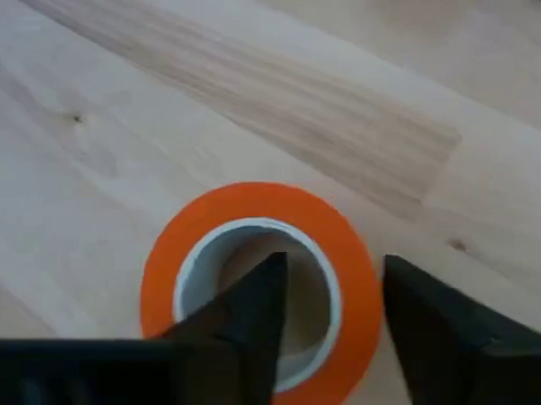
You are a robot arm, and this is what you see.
Compare the depth of the orange tape roll located at x=256, y=243 and point x=90, y=118. Which is farther?
Answer: Point x=90, y=118.
What distance is there between the orange tape roll located at x=256, y=243 and point x=3, y=232? A rough figure will do. Write numbers in words.
Answer: Ninety millimetres.
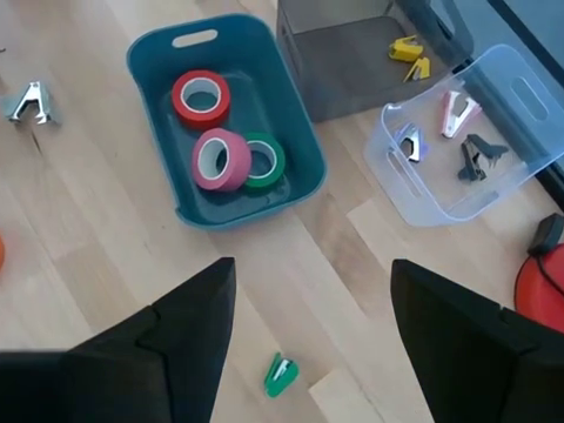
What distance is there between the pink roll located at x=221, y=159 and the green roll located at x=264, y=163? A rough figure will do. Write numbers in words.
Answer: Fifty-one millimetres.
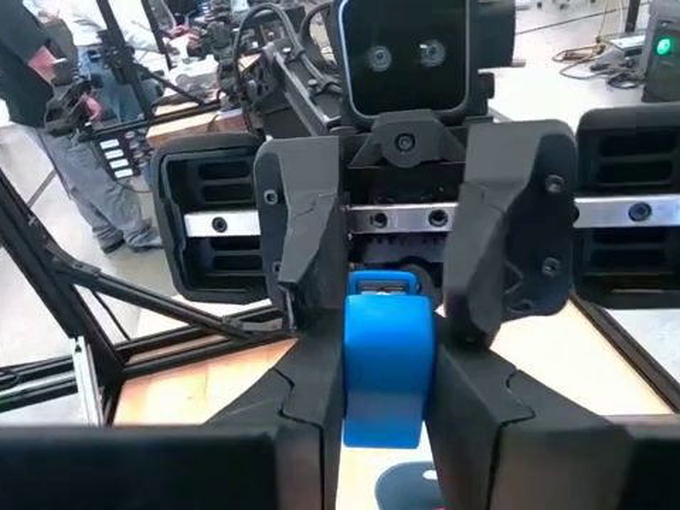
What distance is there between point x=408, y=197 and the blue stapler located at x=387, y=359? A rough figure will do. Write numbers in words.
Answer: Ninety-one millimetres.
